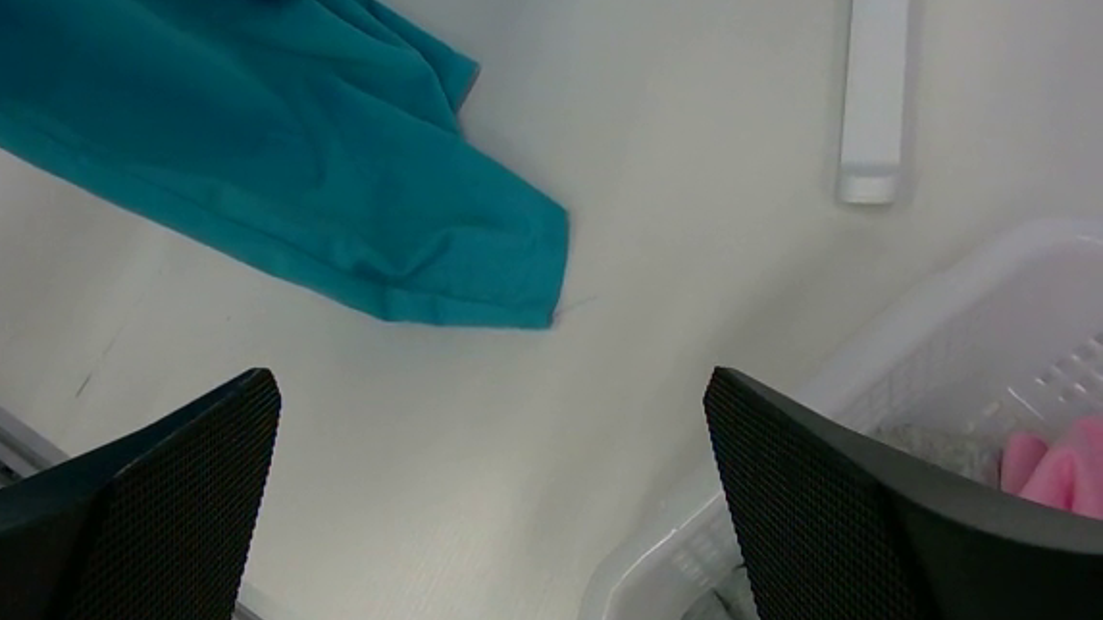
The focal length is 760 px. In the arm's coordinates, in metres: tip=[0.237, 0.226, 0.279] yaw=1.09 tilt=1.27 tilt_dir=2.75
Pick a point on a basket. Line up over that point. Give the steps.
Basket: pixel (990, 349)
Spot straight below the gripper: (647, 510)
Error right in the picture: about 0.156 m
Error up in the picture: about 0.054 m
Picture right, in the arm's axes = (cos(yaw), sin(yaw)) = (cos(1.09), sin(1.09)) = (0.462, 0.887)
Picture up, in the arm's axes = (-sin(yaw), cos(yaw)) = (-0.887, 0.462)
Move = error right * picture right + error up * picture up = 0.156 * (0.462, 0.887) + 0.054 * (-0.887, 0.462) = (0.024, 0.163) m
Target = tip + move = (0.237, 0.226) + (0.024, 0.163) = (0.261, 0.389) m
Length of the move = sqrt(0.024^2 + 0.163^2) = 0.165 m
Lined up before the move (within 0.02 m)? 0.165 >= 0.02, so no
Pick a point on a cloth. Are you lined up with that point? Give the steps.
Cloth: pixel (1057, 474)
Spot straight below the gripper: (647, 510)
Error right in the picture: about 0.161 m
Error up in the picture: about -0.001 m
Picture right, in the arm's axes = (cos(yaw), sin(yaw)) = (cos(1.09), sin(1.09)) = (0.462, 0.887)
Picture up, in the arm's axes = (-sin(yaw), cos(yaw)) = (-0.887, 0.462)
Move = error right * picture right + error up * picture up = 0.161 * (0.462, 0.887) + (-0.001) * (-0.887, 0.462) = (0.075, 0.142) m
Target = tip + move = (0.237, 0.226) + (0.075, 0.142) = (0.312, 0.368) m
Length of the move = sqrt(0.075^2 + 0.142^2) = 0.161 m
Lined up (within 0.02 m)? 0.161 >= 0.02, so no
